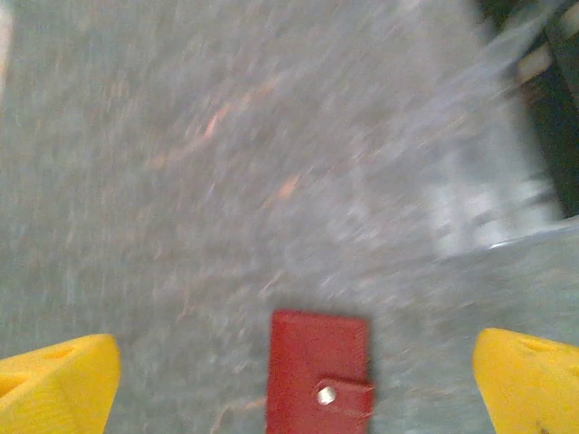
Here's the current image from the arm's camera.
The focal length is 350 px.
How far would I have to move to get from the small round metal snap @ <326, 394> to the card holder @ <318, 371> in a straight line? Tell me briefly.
Somewhere around 0.6 in.
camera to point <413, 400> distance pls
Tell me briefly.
Roughly 9.3 in.
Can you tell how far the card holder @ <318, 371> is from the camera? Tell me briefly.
Depth: 10.1 in.
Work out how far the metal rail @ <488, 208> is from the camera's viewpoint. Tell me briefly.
The metal rail @ <488, 208> sits about 9.1 in away.
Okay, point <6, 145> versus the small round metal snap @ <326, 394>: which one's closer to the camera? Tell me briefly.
The closer one is the small round metal snap @ <326, 394>.
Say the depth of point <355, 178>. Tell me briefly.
The camera is 10.9 in from point <355, 178>.
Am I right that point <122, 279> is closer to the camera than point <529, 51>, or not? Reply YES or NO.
NO.
